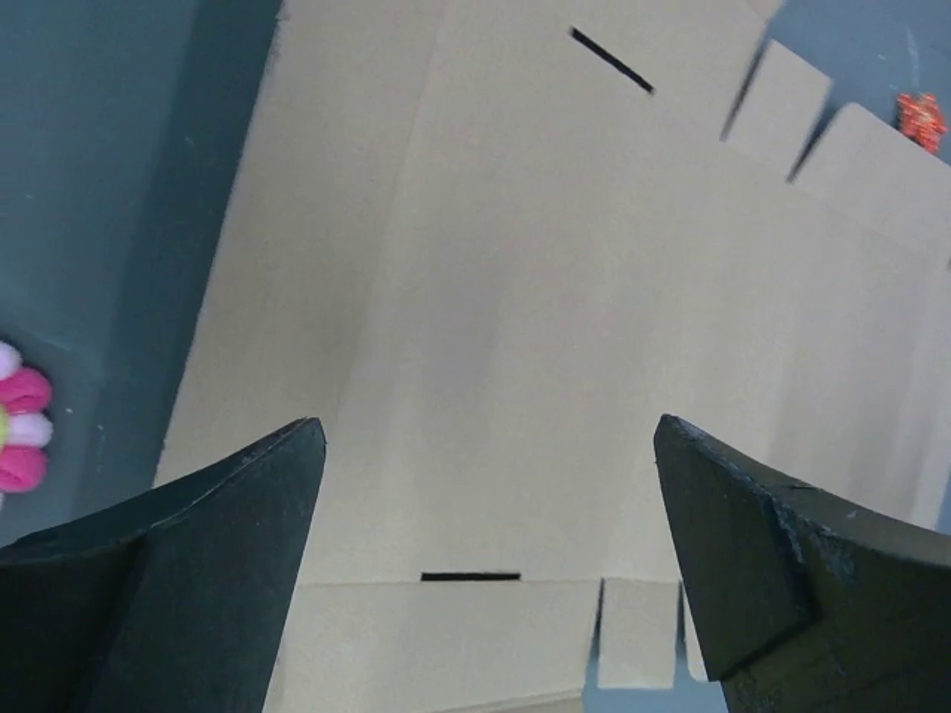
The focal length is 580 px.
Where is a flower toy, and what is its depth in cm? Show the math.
Pixel: (24, 386)
Opposite edges: (26, 367), (26, 490)
Size in the image = 490 - 367 = 123 px
Actual size ≈ 4.5 cm
Depth = focal length × actual size / size in the image = 580 × 4.5 / 123 = 21.2 cm
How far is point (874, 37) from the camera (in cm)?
36.7
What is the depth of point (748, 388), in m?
0.358
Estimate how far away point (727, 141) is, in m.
0.329
